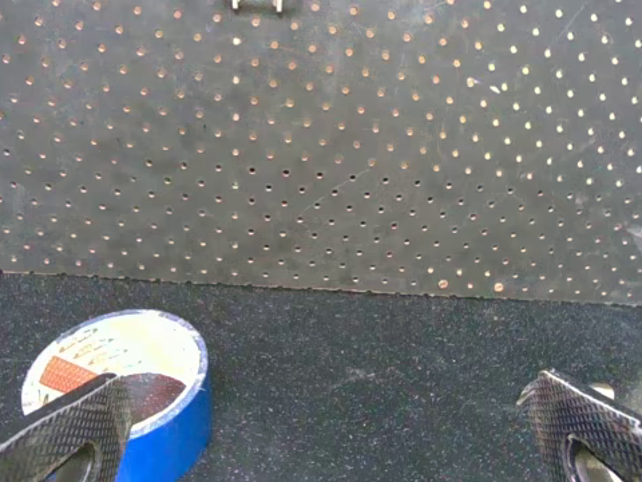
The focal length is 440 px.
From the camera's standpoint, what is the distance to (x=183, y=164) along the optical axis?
1.079 feet

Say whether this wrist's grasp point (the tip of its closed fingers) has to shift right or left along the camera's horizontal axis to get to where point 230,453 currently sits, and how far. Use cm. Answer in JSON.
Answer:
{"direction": "left", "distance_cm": 5.3}

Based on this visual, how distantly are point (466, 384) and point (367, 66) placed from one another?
22.7cm

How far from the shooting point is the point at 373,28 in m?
0.281

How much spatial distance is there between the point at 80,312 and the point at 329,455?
0.710 feet

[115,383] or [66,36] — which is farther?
[66,36]

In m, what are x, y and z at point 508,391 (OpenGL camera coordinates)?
(0.129, -0.103, -0.295)

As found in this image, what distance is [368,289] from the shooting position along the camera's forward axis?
0.376m

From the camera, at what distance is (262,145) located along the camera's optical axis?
320mm

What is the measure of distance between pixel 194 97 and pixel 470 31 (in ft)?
0.620

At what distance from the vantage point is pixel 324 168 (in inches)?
12.82

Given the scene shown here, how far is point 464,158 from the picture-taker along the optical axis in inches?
12.58

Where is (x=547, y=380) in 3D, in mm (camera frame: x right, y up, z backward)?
(49, -30, -93)

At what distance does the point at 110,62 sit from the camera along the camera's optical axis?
0.297 metres

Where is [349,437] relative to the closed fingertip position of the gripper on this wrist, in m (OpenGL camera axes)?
(0.014, -0.085, -0.159)

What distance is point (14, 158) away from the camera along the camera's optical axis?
0.333 metres

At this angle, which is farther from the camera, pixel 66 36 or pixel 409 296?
pixel 409 296

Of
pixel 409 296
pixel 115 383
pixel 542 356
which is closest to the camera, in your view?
pixel 115 383

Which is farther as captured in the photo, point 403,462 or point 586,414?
point 403,462

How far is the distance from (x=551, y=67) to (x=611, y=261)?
175 mm

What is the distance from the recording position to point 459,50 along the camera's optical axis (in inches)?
11.23

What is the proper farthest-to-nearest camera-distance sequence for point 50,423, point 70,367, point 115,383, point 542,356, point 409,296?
point 409,296 → point 542,356 → point 70,367 → point 115,383 → point 50,423

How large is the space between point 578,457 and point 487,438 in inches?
7.96

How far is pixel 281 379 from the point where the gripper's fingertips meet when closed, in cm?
20.4

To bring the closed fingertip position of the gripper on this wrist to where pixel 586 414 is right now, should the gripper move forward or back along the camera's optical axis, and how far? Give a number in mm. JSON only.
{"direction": "back", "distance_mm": 21}

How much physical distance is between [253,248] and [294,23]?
17.0 centimetres

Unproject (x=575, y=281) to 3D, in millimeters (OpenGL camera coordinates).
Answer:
(219, -35, -368)
